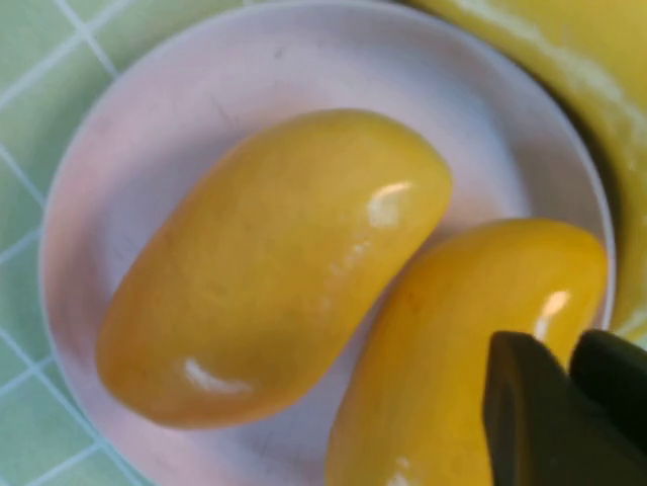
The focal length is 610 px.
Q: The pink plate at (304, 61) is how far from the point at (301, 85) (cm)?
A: Close to 0.8 cm.
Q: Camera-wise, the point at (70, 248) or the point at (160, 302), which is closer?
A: Closer: the point at (160, 302)
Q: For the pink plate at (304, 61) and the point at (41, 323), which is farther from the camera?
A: The point at (41, 323) is the farther one.
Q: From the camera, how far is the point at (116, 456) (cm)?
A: The point at (116, 456) sits about 24.7 cm away.
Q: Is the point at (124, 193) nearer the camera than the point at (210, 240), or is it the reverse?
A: Pretty sure it's the point at (210, 240).
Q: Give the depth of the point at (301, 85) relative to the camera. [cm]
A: About 18.8 cm from the camera.
